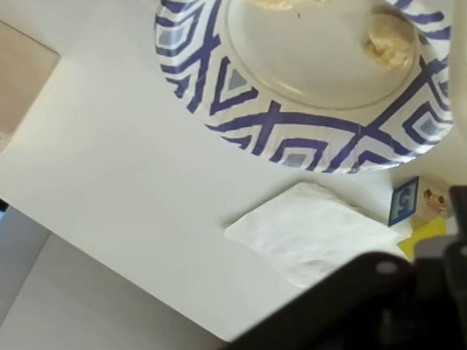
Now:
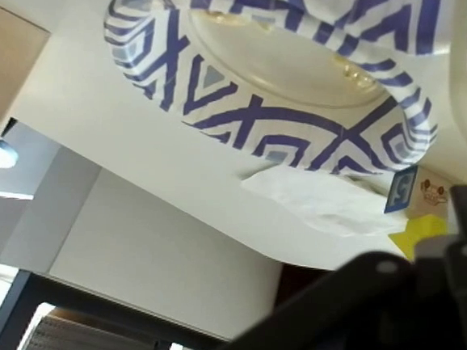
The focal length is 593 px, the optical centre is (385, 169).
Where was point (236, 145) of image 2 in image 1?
[255, 150]
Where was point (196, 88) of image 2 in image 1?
[222, 89]
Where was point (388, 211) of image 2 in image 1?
[392, 224]
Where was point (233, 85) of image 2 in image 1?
[254, 90]
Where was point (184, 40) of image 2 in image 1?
[216, 38]
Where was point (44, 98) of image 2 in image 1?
[24, 146]
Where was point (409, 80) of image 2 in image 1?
[453, 35]
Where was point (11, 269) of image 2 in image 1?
out of view
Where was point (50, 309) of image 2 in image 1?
out of view
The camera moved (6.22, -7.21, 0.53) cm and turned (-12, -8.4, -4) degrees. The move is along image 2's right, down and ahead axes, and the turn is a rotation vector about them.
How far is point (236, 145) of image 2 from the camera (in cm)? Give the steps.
Match in image 1: (255, 150)
Lens distortion: small
Without the rotation = (255, 150) rotated by (12, 8.4, 4) degrees = (348, 18)
Shift in y = 18 - 145 = -127 px
Pixels from centre = 18 - 169 = -151 px
Depth = (focal length · move down - pixels from centre · move ahead) / shift = (593 · (-7.21) - (-151) · 0.53) / (-127) = (-4275.53 - (-80.03)) / (-127) = -4195.5 / (-127) = 33.0 cm
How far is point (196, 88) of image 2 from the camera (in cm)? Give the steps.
Match in image 1: (222, 89)
Lens distortion: small
Without the rotation = (222, 89) rotated by (12, 8.4, 4) degrees = (317, -48)
Shift in y = -48 - 88 = -136 px
Pixels from centre = -48 - 169 = -217 px
Depth = (focal length · move down - pixels from centre · move ahead) / shift = (593 · (-7.21) - (-217) · 0.53) / (-136) = (-4275.53 - (-115.01)) / (-136) = -4160.52 / (-136) = 30.6 cm
